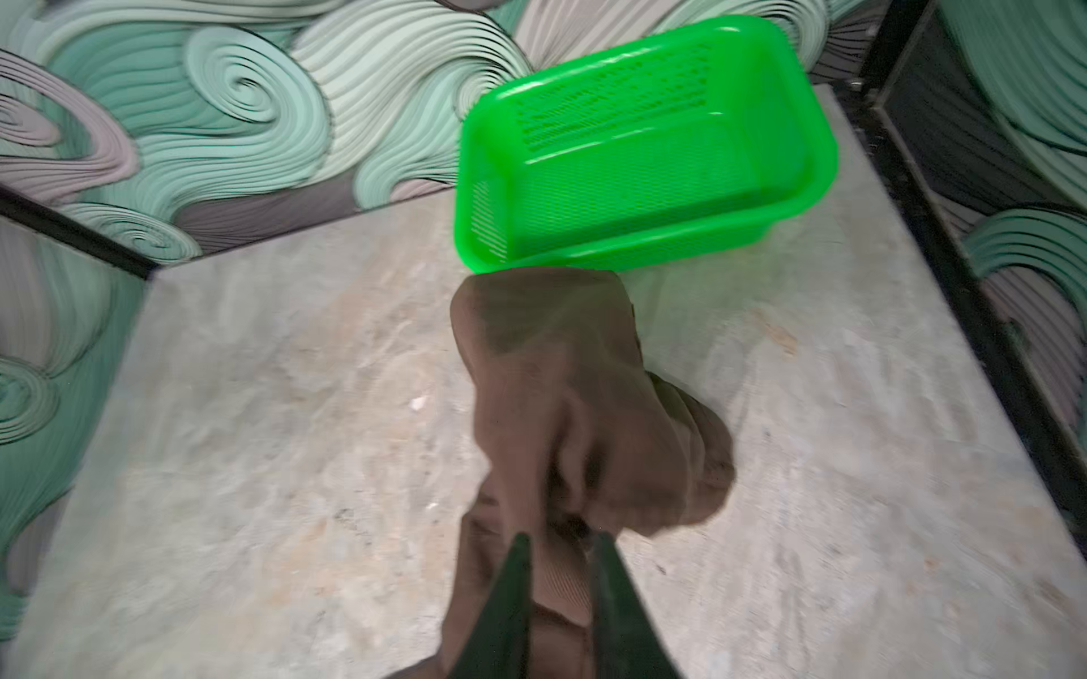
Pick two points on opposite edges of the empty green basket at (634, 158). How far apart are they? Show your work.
Real size ≈ 37.3 cm
Opposite edges: (454, 210), (819, 105)
Size in pixels = sqrt((819 - 454)^2 + (210 - 105)^2) = 380 px
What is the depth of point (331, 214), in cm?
64.5
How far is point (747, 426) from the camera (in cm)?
36.4
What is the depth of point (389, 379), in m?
0.484
